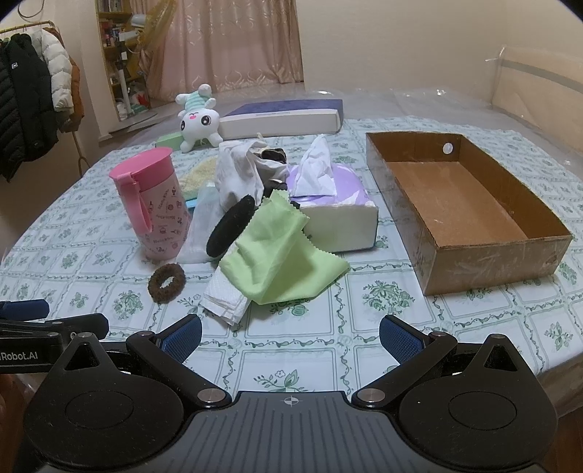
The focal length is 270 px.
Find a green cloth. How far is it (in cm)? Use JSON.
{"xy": [281, 251], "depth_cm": 25.0}
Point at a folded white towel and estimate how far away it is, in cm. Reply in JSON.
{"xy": [226, 298], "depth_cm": 25.3}
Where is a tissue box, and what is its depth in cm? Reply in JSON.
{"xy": [339, 215], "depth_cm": 28.3}
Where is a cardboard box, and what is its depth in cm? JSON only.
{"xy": [470, 207], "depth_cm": 35.4}
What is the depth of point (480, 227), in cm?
31.8
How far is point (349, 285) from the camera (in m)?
0.28
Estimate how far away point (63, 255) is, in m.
0.38
